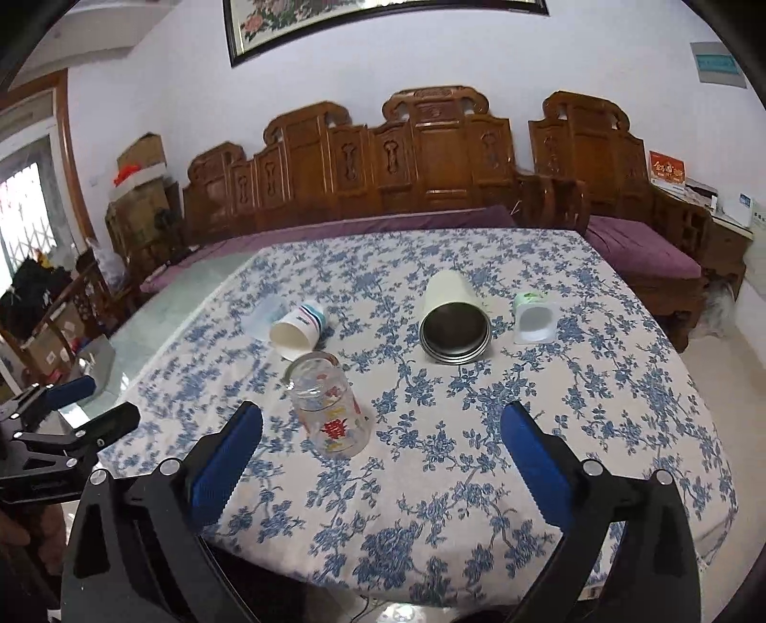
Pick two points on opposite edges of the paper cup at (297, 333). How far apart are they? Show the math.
Physical span ≈ 8.7 cm
Edge pixels: (277, 347), (324, 315)
Span in the image = √((324 - 277)² + (347 - 315)²) = 57 px
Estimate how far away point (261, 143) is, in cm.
140.3
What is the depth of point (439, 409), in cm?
31.8
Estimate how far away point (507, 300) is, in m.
0.47
